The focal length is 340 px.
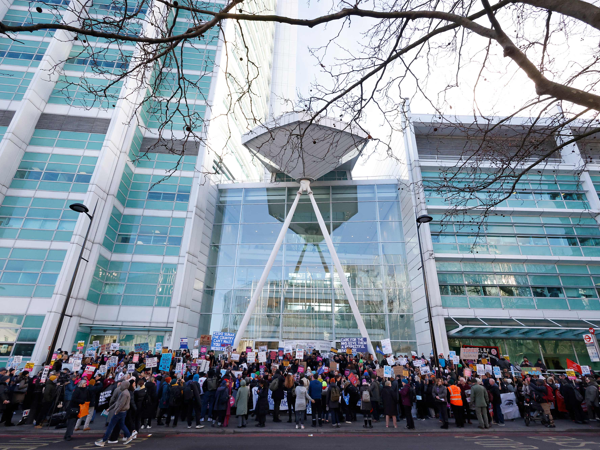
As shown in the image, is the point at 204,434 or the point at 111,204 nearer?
the point at 204,434

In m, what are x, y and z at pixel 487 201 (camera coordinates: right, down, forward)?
(11.64, -1.48, 20.77)

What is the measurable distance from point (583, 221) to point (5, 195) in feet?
142

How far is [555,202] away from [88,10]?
46.0 m

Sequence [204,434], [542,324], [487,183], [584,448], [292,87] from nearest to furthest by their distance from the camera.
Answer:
[487,183] → [584,448] → [204,434] → [542,324] → [292,87]

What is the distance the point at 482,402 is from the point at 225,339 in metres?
13.7

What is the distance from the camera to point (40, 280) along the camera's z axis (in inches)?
884

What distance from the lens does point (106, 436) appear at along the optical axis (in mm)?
8372

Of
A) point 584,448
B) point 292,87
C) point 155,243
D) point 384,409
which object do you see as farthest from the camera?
point 292,87

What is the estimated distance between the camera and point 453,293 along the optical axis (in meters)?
24.0

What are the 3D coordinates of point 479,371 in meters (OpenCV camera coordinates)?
(7.31, 5.97, 13.64)

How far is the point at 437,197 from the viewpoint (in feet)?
87.0

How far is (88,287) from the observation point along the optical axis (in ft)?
78.6

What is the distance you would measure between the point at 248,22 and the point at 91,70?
26.9 meters

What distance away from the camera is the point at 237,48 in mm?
4185

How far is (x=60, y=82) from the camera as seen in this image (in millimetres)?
28194

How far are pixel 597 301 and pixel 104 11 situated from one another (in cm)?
4736

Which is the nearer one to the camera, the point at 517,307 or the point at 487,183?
the point at 487,183

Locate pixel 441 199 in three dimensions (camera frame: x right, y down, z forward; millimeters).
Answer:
(11319, -2005, 26762)

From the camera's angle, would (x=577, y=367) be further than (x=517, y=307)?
No

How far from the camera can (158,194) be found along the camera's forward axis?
95.2 feet

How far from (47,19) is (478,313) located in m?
42.6

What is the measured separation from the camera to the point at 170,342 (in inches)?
957
